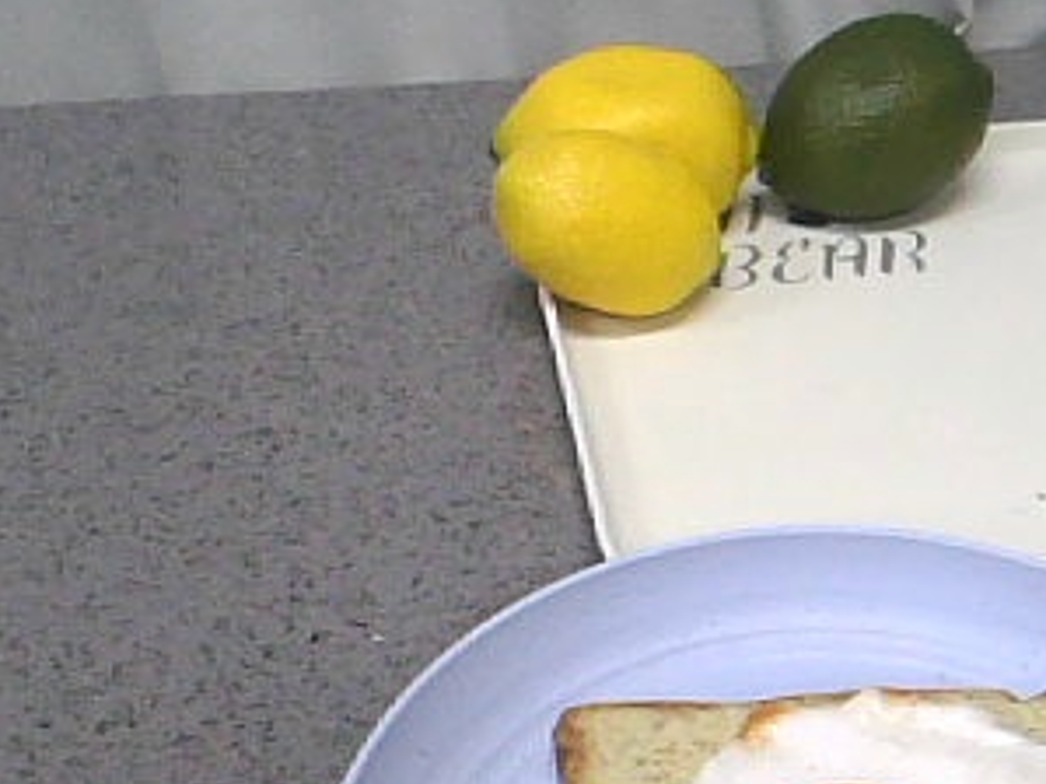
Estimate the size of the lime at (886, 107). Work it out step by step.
Actual size ≈ 8.1 cm
Endpoints: (789, 205), (957, 37)
Apparent size = √((957 − 789)² + (205 − 37)²) = 238 px
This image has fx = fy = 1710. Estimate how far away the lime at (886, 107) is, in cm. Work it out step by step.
Depth = focal length × actual size ÷ apparent size = 1710 × 8.1 ÷ 238 = 58.2 cm
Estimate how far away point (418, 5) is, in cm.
69.7
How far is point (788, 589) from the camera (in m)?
0.443
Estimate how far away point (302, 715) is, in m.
0.431
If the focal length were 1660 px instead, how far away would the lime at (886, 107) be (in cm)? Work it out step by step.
Depth = focal length × actual size ÷ apparent size = 1660 × 8.1 ÷ 238 = 56.5 cm
